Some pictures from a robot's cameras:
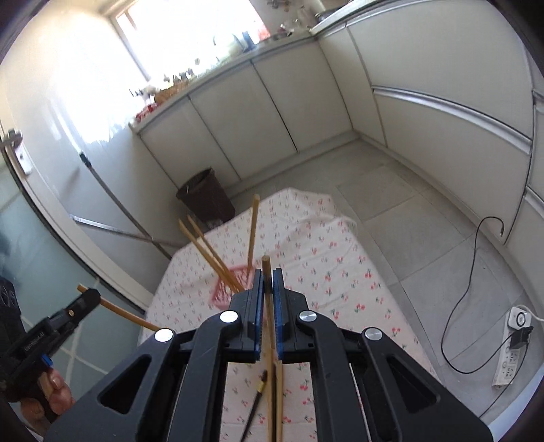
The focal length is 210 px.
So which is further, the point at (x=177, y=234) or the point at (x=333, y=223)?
the point at (x=177, y=234)
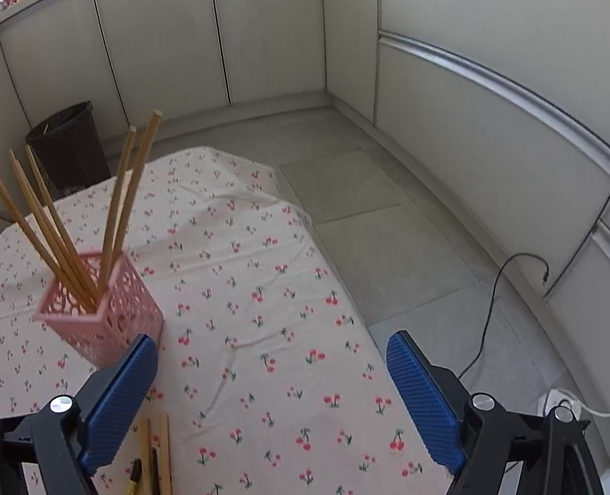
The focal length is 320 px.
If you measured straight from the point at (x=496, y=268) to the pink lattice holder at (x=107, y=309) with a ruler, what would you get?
77.4 cm
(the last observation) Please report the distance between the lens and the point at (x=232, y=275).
34.3 cm
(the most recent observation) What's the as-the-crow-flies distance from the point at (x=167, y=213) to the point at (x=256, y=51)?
92.0 cm
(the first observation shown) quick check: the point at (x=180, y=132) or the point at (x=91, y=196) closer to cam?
the point at (x=91, y=196)
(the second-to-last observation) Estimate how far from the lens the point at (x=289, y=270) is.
42.5 cm
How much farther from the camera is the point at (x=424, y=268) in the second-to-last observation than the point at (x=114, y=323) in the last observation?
29.5 cm
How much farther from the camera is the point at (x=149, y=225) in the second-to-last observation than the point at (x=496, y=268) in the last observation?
24.5 cm
